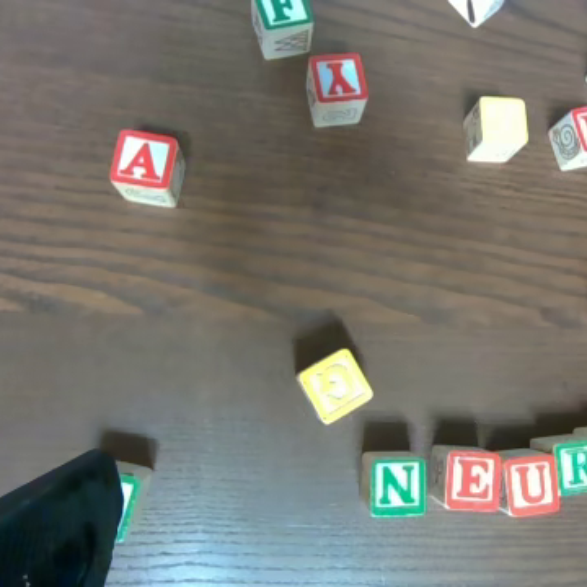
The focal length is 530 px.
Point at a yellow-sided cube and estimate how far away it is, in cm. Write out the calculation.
Pixel: (333, 383)
Endpoints: (309, 401), (361, 372)
Size in pixels = sqrt((361 - 309)**2 + (401 - 372)**2) = 60 px
Physical size ~ 3.1 cm
Depth = focal length * physical size / size in pixels = 530 * 3.1 / 60 = 27.4 cm
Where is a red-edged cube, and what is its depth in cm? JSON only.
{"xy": [149, 170], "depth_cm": 27.7}
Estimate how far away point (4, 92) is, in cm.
29.9
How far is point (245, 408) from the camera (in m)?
0.297
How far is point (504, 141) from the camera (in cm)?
32.1
